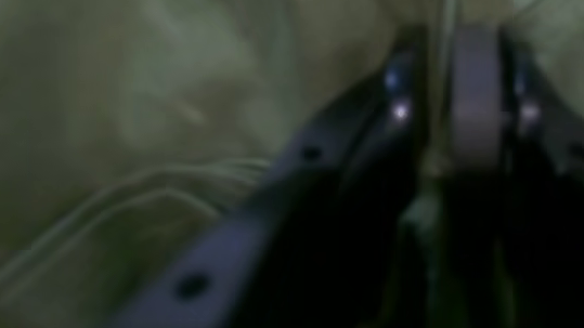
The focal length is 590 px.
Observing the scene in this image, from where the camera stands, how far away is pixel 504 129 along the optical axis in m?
0.091

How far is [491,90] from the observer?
3.62 inches

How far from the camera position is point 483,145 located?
0.091m

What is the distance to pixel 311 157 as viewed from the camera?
0.089 metres

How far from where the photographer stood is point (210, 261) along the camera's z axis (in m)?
0.073

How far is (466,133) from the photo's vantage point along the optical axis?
92 mm

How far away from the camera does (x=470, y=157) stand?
93 millimetres
